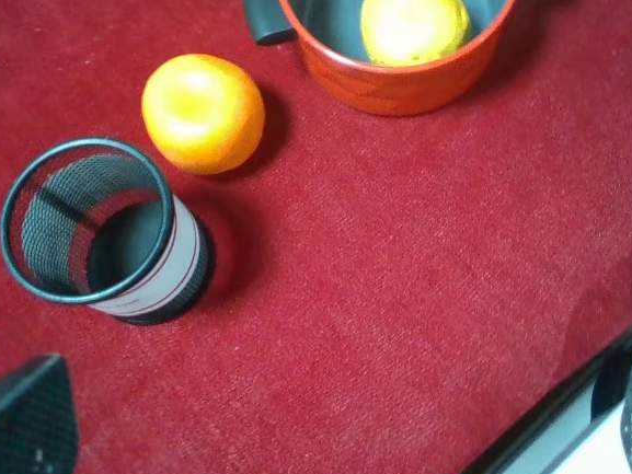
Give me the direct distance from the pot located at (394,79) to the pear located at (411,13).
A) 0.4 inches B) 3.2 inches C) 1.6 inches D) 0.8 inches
C
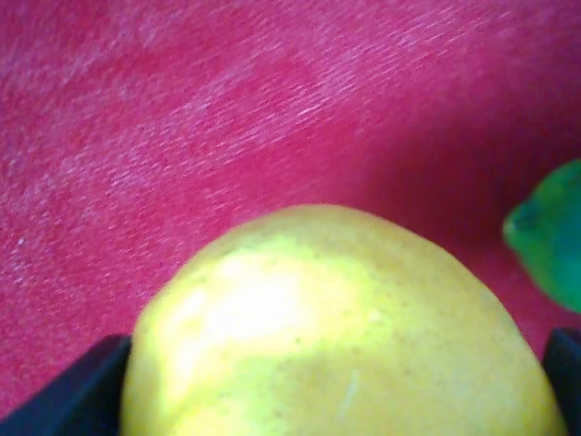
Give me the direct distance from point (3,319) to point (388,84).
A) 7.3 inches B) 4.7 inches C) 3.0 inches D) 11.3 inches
A
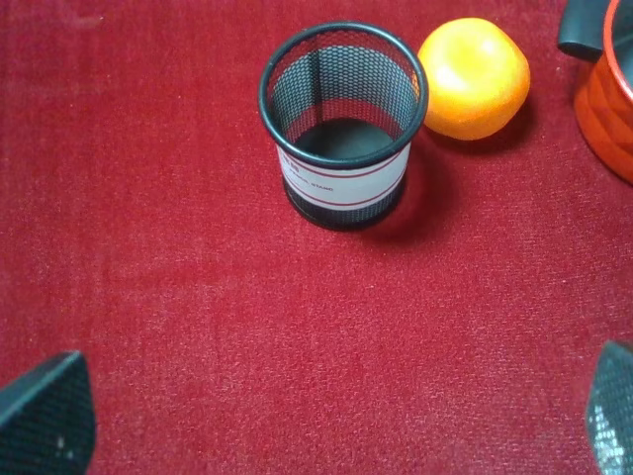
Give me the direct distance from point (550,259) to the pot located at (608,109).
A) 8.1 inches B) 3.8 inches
B
